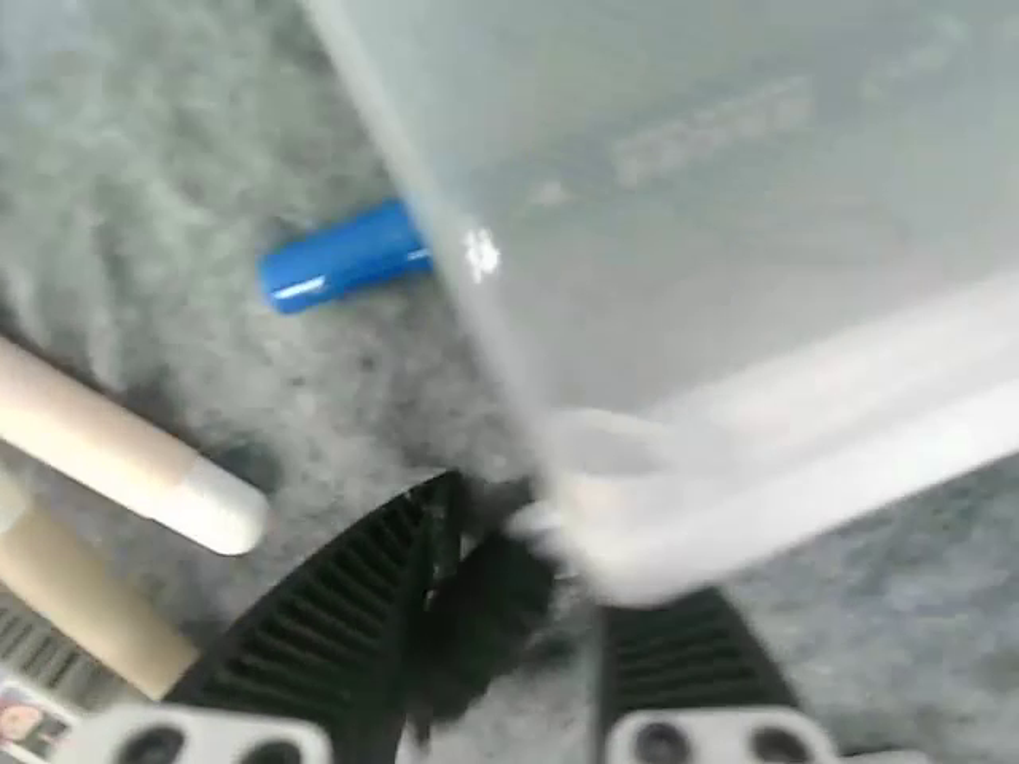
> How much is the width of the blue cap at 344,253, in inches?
0.4
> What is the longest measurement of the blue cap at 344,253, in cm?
2.6
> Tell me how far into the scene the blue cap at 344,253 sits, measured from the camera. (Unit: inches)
4.4
